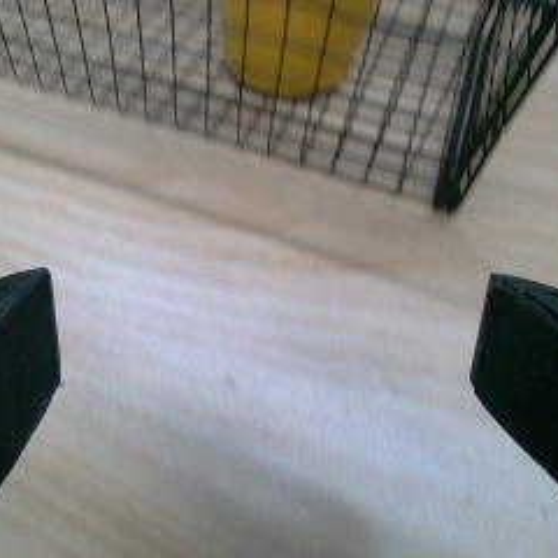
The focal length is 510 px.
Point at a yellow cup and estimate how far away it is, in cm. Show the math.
Pixel: (263, 33)
Opposite edges: (224, 48), (356, 48)
Span in pixels = 356 - 224 = 132 px
Physical span ≈ 5.6 cm
Distance from the camera = focal length × physical span / span in pixels = 510 × 5.6 / 132 = 21.6 cm
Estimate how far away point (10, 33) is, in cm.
24.8
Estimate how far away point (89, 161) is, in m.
0.20
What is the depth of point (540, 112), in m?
0.23
